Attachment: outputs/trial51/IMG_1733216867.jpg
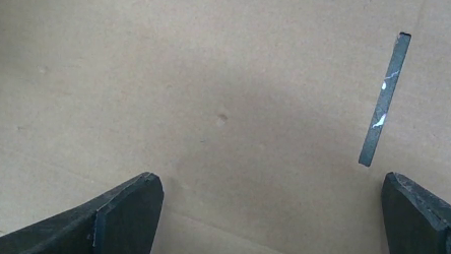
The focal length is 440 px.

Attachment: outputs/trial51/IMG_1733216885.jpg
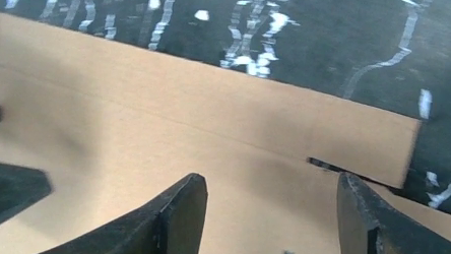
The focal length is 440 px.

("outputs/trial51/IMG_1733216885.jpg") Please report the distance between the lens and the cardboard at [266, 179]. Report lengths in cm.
19.1
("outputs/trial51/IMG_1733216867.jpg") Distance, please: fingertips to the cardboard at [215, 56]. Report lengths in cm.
5.4
